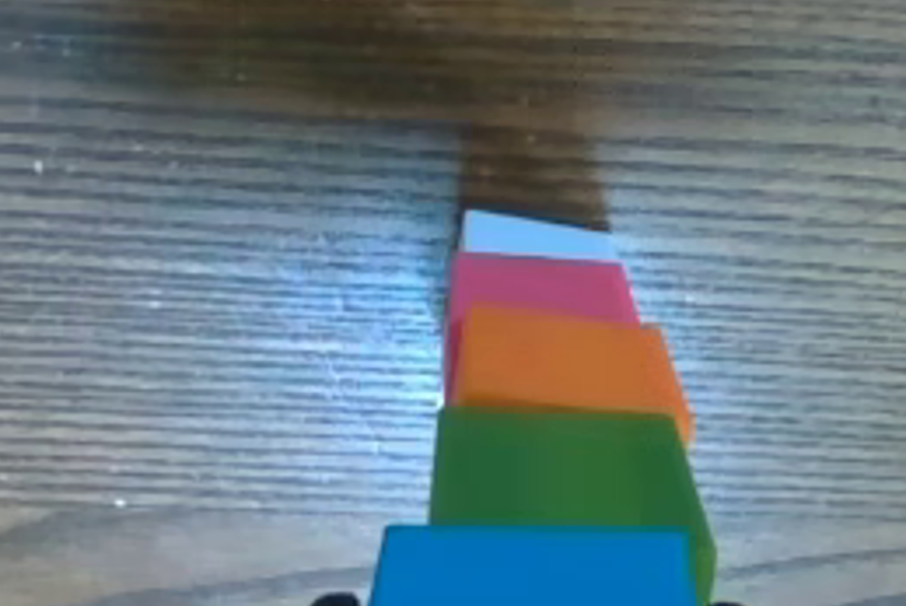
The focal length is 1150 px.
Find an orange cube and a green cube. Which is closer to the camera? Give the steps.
Orange cube: at (540, 359), depth ≈ 13.7 cm
Green cube: at (564, 471), depth ≈ 11.6 cm
Depths: 11.6 < 13.7
Closer to the camera: green cube
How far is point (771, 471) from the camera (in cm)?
21.8
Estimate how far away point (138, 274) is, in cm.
19.8
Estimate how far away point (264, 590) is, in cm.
22.3
